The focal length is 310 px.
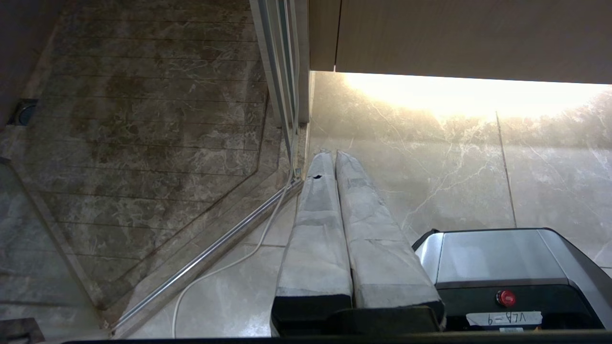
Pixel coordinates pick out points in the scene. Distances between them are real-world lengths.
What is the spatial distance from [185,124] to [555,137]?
95.5 cm

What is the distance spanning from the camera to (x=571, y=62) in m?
0.586

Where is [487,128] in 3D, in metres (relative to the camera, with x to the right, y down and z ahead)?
(0.487, -0.117, 0.819)

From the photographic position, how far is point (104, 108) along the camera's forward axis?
80.2cm

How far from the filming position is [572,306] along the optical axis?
45.3 cm

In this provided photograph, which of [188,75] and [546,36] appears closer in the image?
[546,36]

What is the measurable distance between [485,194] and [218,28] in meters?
0.851

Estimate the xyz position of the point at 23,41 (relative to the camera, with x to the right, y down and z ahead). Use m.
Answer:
(-0.748, -0.348, 0.832)

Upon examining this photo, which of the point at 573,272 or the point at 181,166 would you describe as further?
the point at 181,166

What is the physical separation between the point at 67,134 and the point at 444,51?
0.886m

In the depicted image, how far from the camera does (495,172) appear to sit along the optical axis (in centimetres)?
76.8

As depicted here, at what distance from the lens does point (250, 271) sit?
672mm

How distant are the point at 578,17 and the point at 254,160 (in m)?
0.665

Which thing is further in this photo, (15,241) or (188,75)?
(188,75)

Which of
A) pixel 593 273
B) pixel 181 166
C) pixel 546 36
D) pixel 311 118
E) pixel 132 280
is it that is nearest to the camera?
pixel 593 273

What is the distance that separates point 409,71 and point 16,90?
0.983 meters

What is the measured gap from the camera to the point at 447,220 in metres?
0.718

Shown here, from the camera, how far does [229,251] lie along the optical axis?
27.01 inches

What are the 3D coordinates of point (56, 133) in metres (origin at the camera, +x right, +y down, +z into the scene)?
(-0.618, -0.098, 0.772)

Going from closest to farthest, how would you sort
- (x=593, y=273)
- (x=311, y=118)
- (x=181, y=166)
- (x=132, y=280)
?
(x=593, y=273) → (x=132, y=280) → (x=181, y=166) → (x=311, y=118)

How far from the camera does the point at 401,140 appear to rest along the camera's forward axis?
814 millimetres

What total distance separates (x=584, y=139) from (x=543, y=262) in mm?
530

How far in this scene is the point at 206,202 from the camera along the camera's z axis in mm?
712
